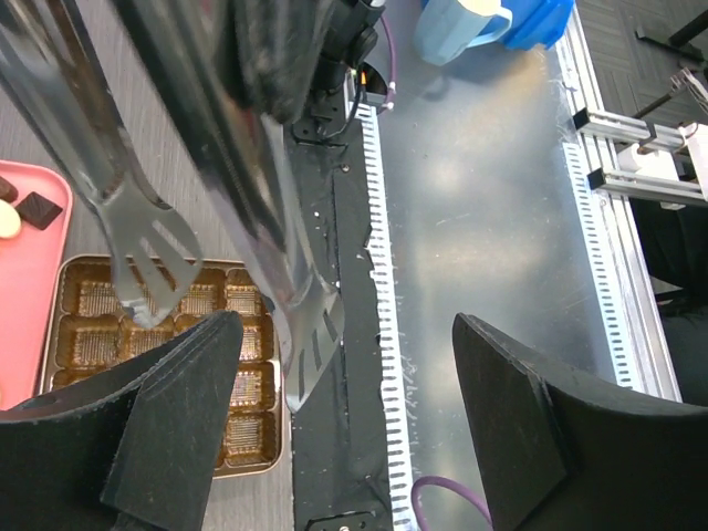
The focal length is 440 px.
Sliding the pink tray seen at column 30, row 257 straight sideways out of the frame, which way is the shorter trip, left or right?
Answer:
left
If an object at the centre and the pink tray seen at column 30, row 257 were listed from left to right, would the pink tray seen at column 30, row 257 be listed after or before the centre object?
Answer:
before
